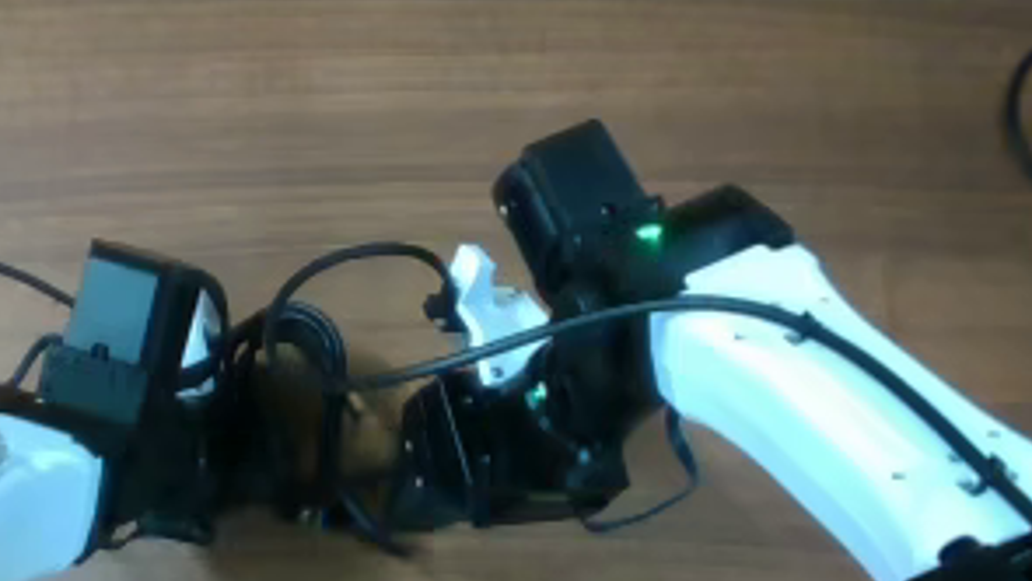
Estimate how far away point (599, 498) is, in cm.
81.7
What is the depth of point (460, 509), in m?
0.777
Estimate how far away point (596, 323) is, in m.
0.634
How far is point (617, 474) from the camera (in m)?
0.801
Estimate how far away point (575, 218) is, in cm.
69.6
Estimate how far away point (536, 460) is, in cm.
76.1
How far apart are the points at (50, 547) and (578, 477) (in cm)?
27.6
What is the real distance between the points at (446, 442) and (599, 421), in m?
0.084
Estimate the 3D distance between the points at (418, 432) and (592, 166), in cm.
15.8
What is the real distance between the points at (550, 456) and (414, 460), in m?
0.088
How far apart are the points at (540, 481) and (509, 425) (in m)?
0.033
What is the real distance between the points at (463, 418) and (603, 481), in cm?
8.3
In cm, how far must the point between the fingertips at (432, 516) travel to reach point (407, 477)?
4.4
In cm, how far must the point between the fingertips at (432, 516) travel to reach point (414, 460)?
5.4
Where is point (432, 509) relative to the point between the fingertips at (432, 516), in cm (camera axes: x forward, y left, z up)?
-8.3, 0.6, 0.4
